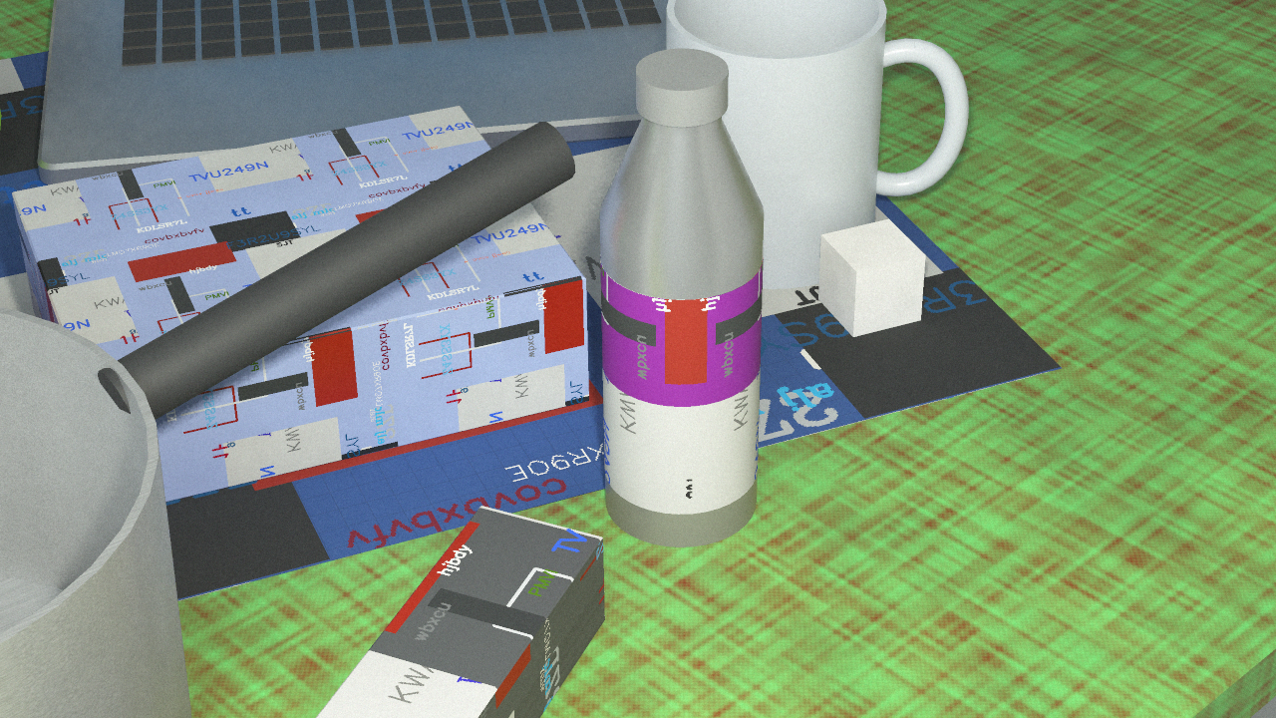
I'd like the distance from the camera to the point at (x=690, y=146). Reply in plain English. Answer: The point at (x=690, y=146) sits about 74.7cm away.
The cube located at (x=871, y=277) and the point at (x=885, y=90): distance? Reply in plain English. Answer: About 21.4cm.
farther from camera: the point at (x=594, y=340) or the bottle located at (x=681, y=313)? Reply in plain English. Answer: The point at (x=594, y=340) is farther.
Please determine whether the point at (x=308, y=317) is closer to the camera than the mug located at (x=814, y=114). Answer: Yep
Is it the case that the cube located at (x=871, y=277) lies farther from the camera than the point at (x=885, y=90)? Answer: Nope
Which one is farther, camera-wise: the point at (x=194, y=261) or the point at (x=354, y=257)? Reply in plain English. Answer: The farther one is the point at (x=194, y=261).
